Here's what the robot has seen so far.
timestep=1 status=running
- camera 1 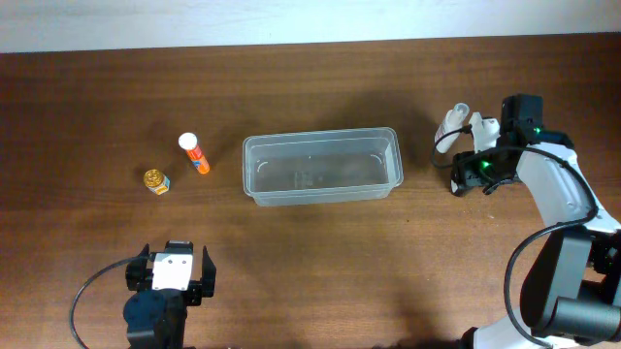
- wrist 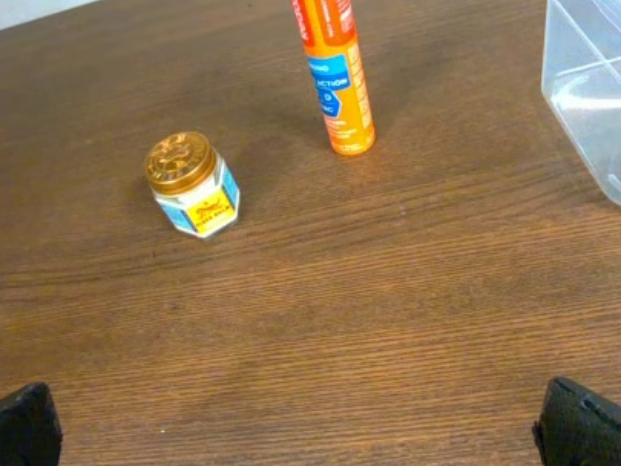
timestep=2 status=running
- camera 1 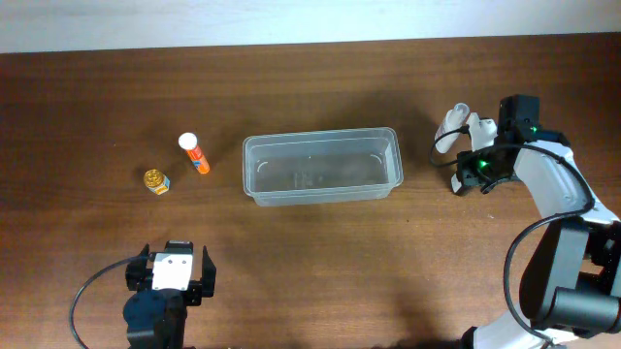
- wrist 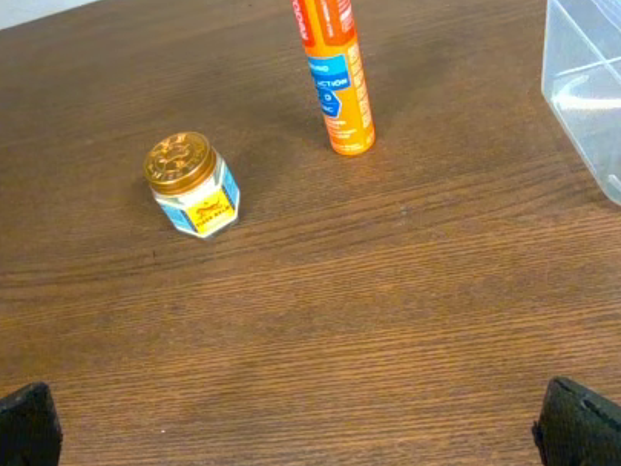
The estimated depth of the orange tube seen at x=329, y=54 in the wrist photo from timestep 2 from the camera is 0.253 metres.
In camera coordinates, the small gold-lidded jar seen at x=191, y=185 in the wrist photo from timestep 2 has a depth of 0.262 metres.
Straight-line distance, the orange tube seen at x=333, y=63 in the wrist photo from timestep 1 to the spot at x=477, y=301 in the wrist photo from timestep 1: 0.138 metres.
